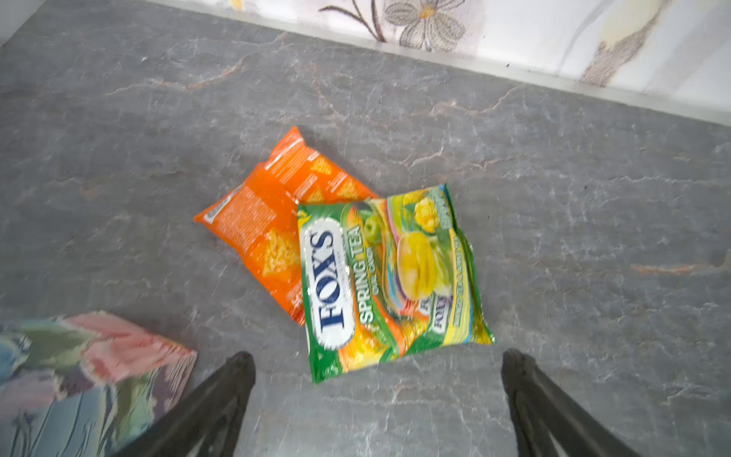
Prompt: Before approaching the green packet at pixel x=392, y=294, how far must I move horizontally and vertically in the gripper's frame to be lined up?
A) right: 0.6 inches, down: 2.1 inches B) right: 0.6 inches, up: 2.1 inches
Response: A

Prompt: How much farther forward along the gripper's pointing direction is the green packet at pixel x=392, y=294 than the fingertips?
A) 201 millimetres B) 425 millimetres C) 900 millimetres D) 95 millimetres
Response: D

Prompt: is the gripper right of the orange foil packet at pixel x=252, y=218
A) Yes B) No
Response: A

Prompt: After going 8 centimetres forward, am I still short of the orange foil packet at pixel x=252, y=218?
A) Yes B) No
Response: A

